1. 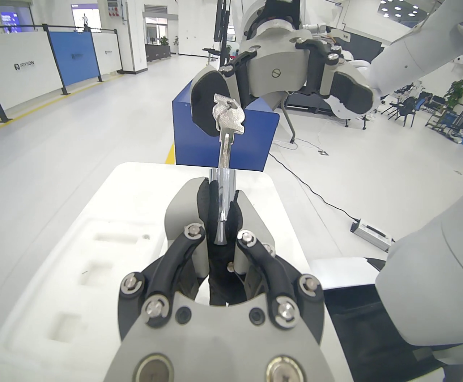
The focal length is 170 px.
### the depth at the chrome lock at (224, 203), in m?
0.109 m

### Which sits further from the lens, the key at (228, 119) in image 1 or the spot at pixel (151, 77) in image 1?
the spot at pixel (151, 77) in image 1

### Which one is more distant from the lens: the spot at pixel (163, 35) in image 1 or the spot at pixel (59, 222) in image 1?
the spot at pixel (163, 35) in image 1

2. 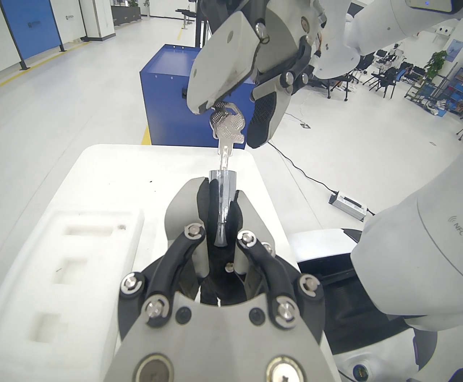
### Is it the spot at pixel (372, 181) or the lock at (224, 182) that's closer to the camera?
the lock at (224, 182)

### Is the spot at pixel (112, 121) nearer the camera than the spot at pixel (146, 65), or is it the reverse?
the spot at pixel (146, 65)

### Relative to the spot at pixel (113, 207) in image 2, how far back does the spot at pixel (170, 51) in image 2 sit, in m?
0.436 m

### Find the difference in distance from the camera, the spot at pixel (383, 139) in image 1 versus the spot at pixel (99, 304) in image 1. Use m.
2.779 m

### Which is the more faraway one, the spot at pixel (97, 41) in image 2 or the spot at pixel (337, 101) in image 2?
the spot at pixel (97, 41) in image 2

